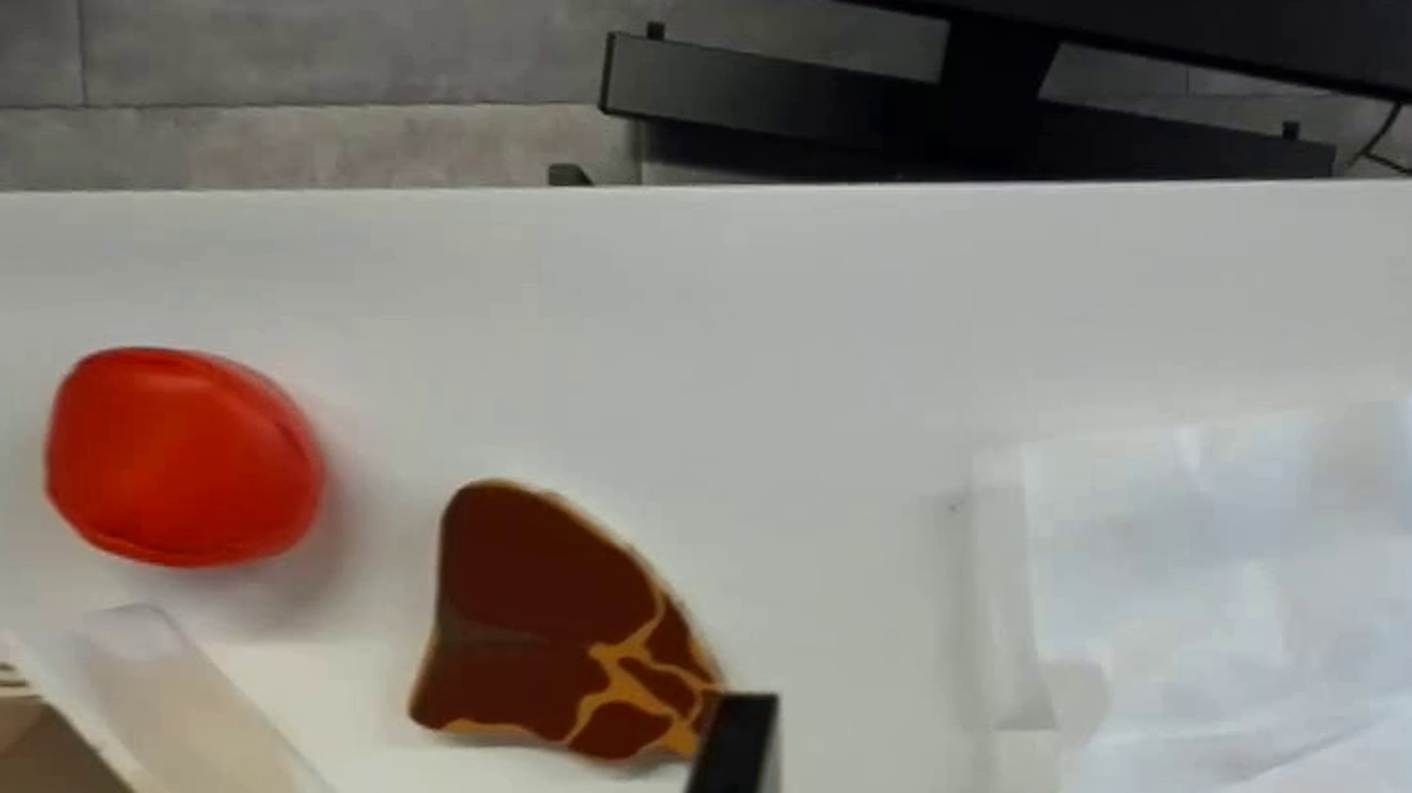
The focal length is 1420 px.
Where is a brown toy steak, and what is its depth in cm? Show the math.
Position in the image: (573, 666)
Endpoints: (437, 598), (703, 649)
Apparent size = √((703 − 437)² + (649 − 598)²) = 271 px
True size ≈ 6.7 cm
Depth = focal length × true size ÷ apparent size = 1420 × 6.7 ÷ 271 = 35.1 cm
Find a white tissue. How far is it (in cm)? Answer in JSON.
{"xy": [1219, 565], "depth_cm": 36.9}
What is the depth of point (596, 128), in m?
1.180
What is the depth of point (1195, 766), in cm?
37.4
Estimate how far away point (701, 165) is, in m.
1.198
